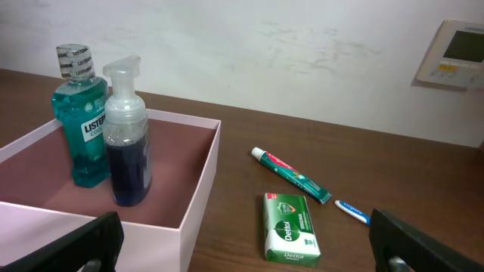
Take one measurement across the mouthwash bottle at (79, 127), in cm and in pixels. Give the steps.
Real span ≈ 17.6 cm
Endpoints: (78, 44), (81, 186)
Span in the image = √((81 − 78)² + (186 − 44)²) = 142 px
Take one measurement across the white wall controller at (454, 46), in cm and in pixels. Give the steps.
Real span ≈ 13.0 cm
Endpoints: (449, 85), (458, 21)
Span in the image = √((458 − 449)² + (85 − 21)²) = 65 px
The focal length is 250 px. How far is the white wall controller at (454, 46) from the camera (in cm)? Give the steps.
Depth = focal length × real span ÷ span in the image = 250 × 13.0 ÷ 65 = 50.0 cm
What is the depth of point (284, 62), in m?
0.565
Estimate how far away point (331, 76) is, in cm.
56.9
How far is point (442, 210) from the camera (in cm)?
38.3
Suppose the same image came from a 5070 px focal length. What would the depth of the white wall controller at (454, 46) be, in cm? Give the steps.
Depth = focal length × real span ÷ span in the image = 5070 × 13.0 ÷ 65 = 1014.0 cm
